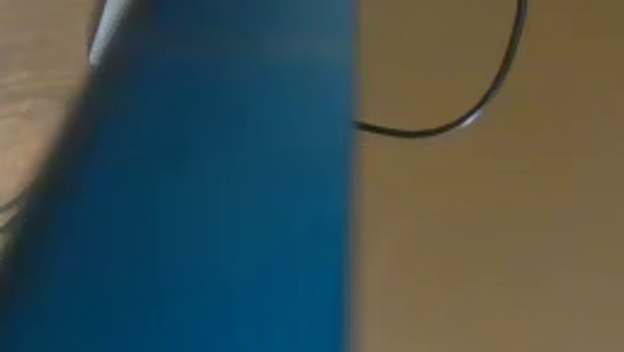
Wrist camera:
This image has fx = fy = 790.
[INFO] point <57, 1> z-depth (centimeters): 38
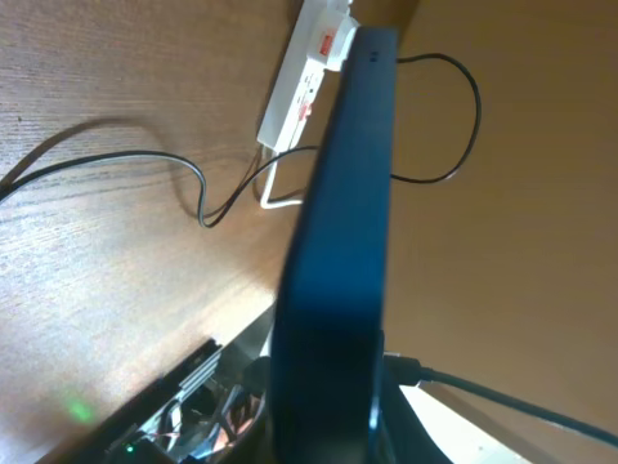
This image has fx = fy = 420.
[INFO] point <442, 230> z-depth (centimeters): 77
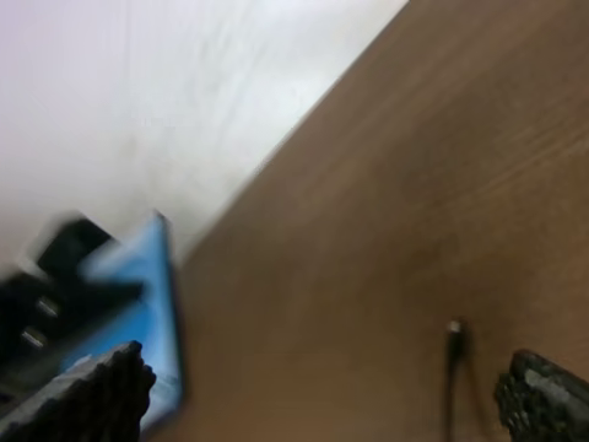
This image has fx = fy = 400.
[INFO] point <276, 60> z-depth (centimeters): 45
